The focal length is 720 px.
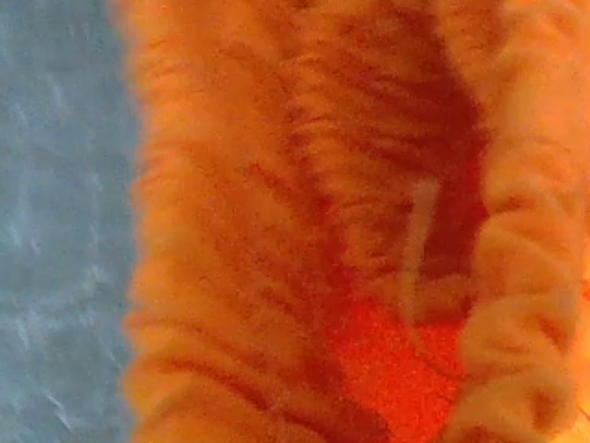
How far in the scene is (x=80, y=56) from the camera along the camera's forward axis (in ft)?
0.73

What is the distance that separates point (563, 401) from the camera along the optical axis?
7.3cm

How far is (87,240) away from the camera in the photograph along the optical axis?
0.21m

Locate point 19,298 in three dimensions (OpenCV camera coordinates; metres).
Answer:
(-0.075, 0.021, 0.210)

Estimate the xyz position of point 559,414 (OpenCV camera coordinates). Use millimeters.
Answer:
(28, 21, 73)

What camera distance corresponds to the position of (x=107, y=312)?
206 mm

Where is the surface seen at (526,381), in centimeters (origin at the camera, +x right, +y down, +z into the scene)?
(2.5, 1.7, 7.3)

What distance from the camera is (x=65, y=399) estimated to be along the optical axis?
0.20 meters

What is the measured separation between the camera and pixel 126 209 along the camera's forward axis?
0.21 m

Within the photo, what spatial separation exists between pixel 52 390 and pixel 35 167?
0.06 metres

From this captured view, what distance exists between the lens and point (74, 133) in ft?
0.71

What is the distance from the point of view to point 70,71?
22.2 cm

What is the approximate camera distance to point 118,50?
221mm
